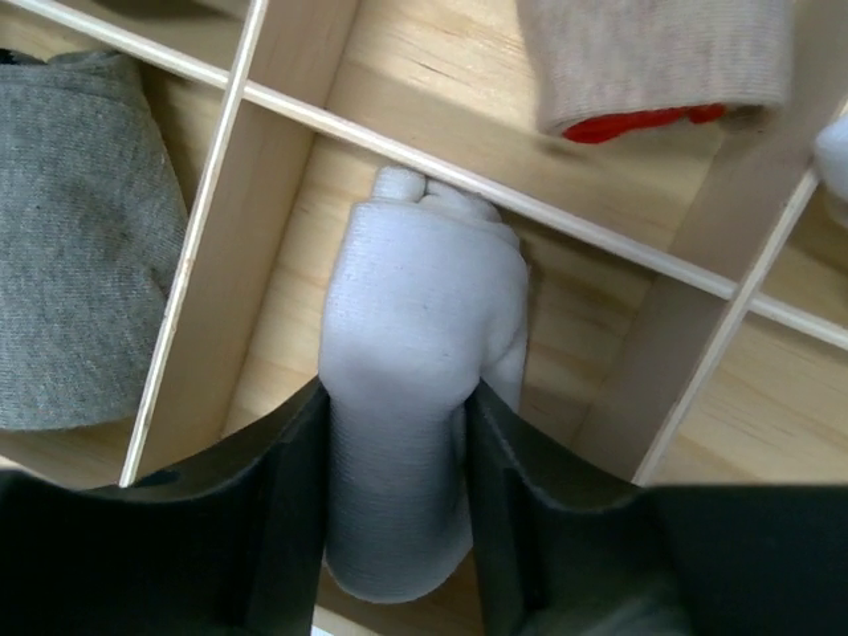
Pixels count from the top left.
Sideways distance, fingertips to the white sock seen at 831,142? I need it in cm. Tell me briefly.
7.5 cm to the right.

